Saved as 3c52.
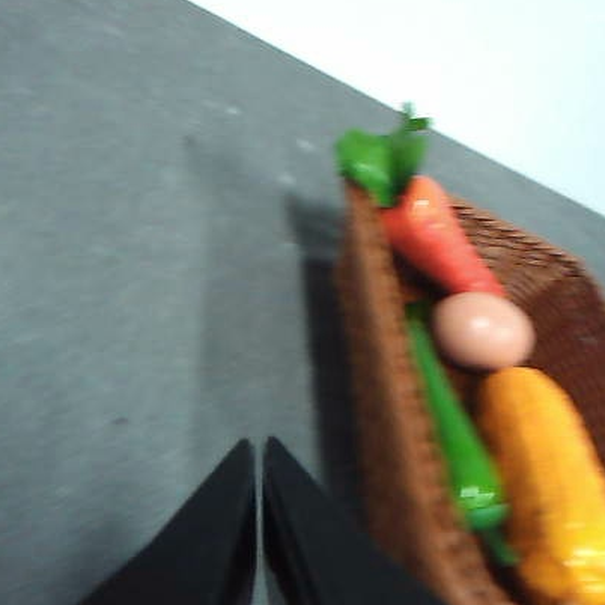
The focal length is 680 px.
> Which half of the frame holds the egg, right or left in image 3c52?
right
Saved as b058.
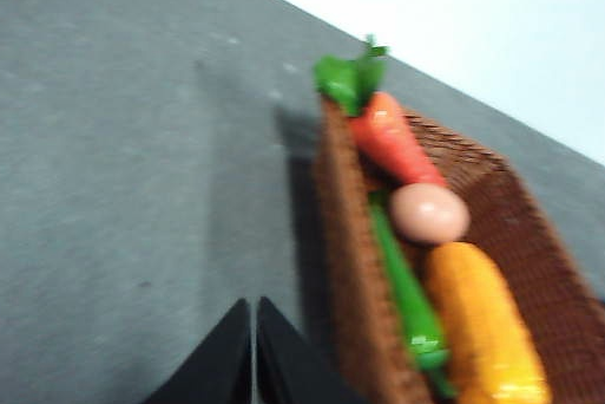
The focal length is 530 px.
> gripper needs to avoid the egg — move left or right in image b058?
left
